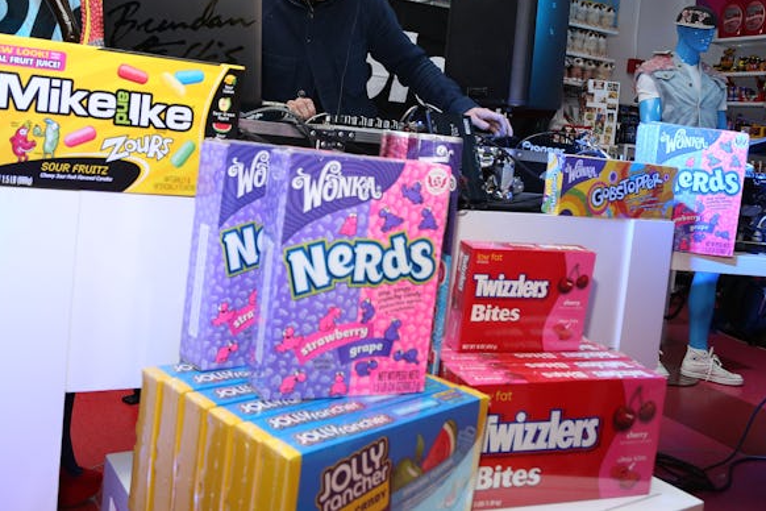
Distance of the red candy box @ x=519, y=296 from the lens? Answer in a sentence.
The camera is separated from the red candy box @ x=519, y=296 by 1.75 m.

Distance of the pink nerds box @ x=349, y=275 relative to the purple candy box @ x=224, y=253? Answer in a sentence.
The real-world distance between the purple candy box @ x=224, y=253 and the pink nerds box @ x=349, y=275 is approximately 0.18 m.

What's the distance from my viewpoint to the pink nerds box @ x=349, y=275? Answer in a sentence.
In camera coordinates, the pink nerds box @ x=349, y=275 has a depth of 1.52 m.

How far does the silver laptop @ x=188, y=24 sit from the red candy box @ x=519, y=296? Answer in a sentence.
As the crow flies, the red candy box @ x=519, y=296 to the silver laptop @ x=188, y=24 is 0.78 m.

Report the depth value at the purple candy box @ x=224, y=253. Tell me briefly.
The depth of the purple candy box @ x=224, y=253 is 1.58 m.

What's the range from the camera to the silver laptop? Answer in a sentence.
The silver laptop lies at roughly 2.10 m from the camera.

